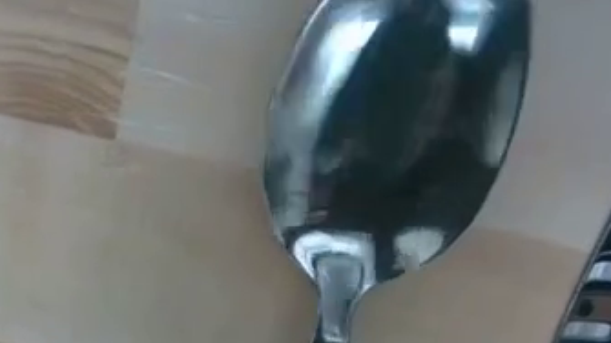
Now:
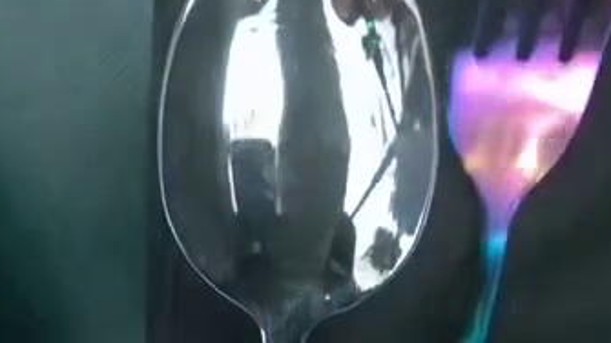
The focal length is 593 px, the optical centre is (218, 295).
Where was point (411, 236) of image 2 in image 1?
moved
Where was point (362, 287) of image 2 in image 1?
moved
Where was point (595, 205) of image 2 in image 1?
out of view
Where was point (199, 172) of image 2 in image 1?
moved
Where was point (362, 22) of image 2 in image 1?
out of view
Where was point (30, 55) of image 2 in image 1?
out of view
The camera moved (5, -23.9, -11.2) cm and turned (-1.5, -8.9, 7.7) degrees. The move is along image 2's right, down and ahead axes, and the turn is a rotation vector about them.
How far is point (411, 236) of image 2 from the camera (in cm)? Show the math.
In image 1: it moved, so can't triangulate
Estimated depth ≈ 10.6 cm
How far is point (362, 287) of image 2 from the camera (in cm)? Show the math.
In image 1: it moved, so can't triangulate
Estimated depth ≈ 10.8 cm
